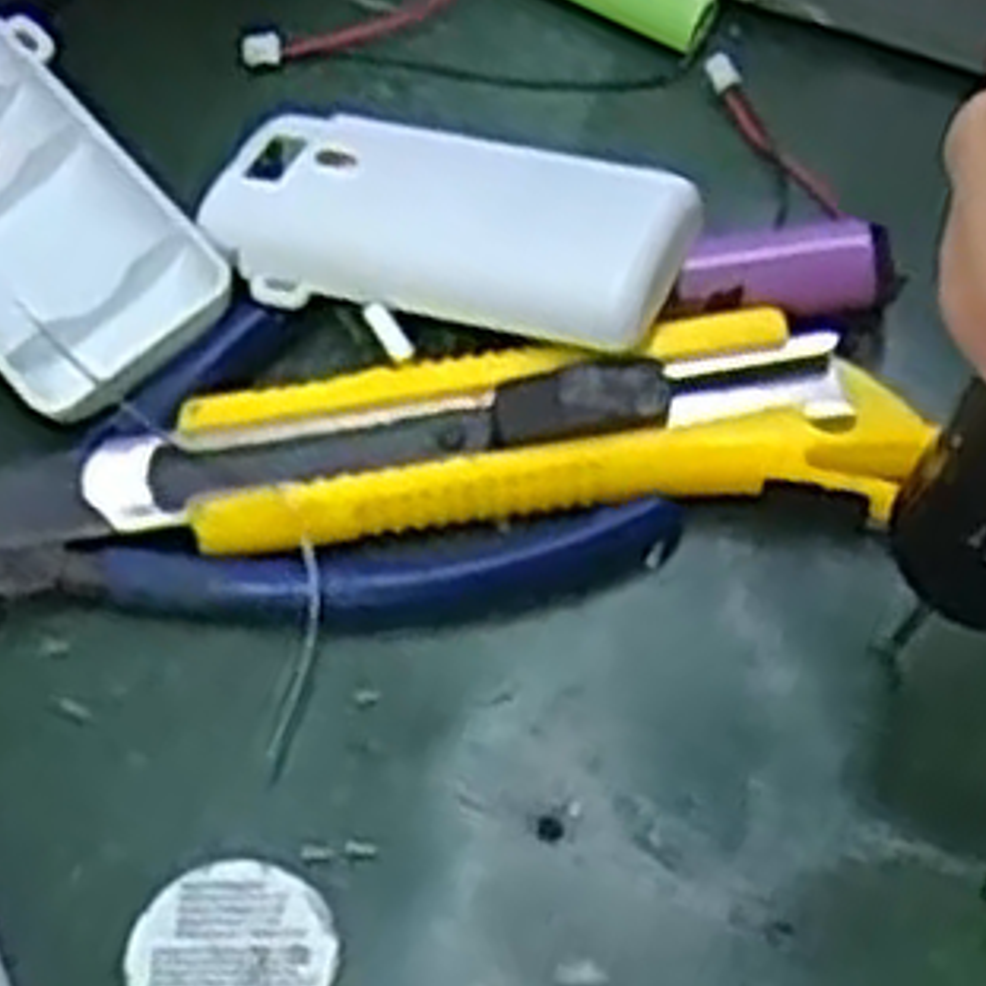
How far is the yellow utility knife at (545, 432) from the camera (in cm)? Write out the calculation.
Edges: (81, 475), (929, 421)
Real size across the line of sight ≈ 15.9 cm
Size in pixels = √((929 − 81)² + (475 − 421)²) = 850 px
Focal length ≈ 2060 px
Depth = focal length × real size ÷ size in pixels = 2060 × 15.9 ÷ 850 = 38.5 cm
